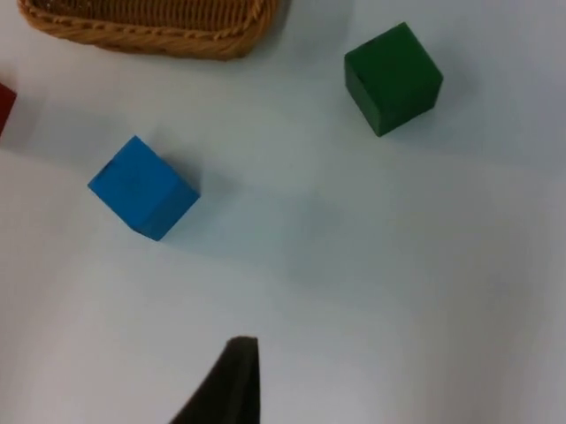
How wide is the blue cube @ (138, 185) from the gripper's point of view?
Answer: 2.6in.
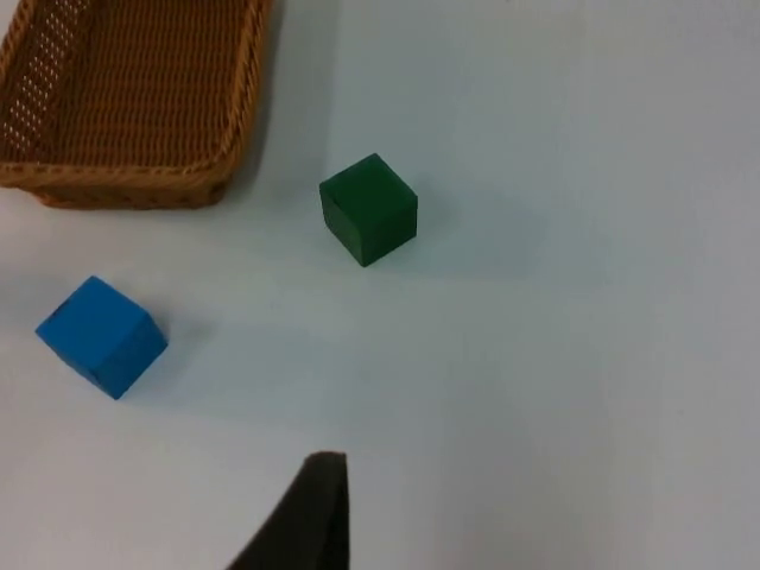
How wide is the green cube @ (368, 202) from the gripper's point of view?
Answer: 2.5in.
